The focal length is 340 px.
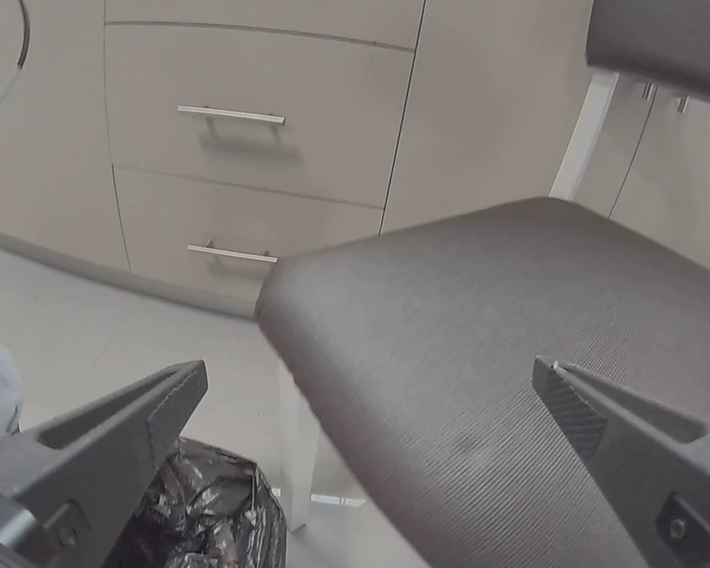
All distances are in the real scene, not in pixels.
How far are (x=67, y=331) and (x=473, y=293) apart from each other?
0.78 m

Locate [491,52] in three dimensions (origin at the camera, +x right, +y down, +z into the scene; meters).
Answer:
(0.175, -0.280, 0.344)

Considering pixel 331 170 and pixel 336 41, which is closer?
pixel 336 41

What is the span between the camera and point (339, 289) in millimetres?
163

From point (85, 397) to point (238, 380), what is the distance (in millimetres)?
277

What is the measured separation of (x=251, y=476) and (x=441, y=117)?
454 millimetres

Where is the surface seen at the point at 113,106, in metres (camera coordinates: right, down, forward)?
(-0.374, -0.245, 0.408)

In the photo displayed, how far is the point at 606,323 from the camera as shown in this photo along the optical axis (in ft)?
0.53

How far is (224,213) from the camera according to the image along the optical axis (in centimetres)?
51.5

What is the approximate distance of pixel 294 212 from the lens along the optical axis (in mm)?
506

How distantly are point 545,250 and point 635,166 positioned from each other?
392mm

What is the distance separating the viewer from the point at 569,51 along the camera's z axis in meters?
0.33

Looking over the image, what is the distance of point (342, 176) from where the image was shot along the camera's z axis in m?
0.47

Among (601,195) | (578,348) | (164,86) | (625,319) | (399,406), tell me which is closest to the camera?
(399,406)

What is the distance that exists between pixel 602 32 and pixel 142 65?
59.6cm

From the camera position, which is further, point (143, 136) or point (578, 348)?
point (143, 136)

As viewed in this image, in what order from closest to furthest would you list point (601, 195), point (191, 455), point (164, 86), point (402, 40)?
point (191, 455), point (402, 40), point (164, 86), point (601, 195)

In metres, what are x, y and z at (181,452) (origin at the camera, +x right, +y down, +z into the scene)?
(-0.147, 0.151, 0.277)

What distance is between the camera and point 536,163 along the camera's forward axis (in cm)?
43.6

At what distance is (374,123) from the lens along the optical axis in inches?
16.29

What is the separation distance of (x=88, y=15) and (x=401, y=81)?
476 mm

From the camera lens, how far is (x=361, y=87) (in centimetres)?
38.4

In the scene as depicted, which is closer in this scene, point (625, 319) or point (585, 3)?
point (625, 319)
